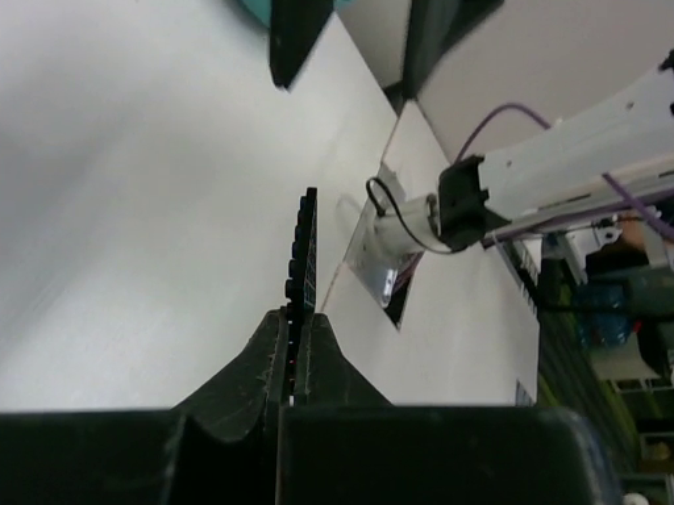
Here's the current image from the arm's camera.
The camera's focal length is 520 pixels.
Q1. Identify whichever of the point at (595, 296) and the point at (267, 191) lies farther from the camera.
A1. The point at (595, 296) is further.

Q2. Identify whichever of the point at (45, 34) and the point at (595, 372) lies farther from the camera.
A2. The point at (595, 372) is further.

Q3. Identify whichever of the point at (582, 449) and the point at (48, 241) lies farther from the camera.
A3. The point at (48, 241) is further.

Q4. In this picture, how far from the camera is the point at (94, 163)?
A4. Around 367 millimetres.

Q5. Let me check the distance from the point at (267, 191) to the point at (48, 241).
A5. roughly 231 millimetres

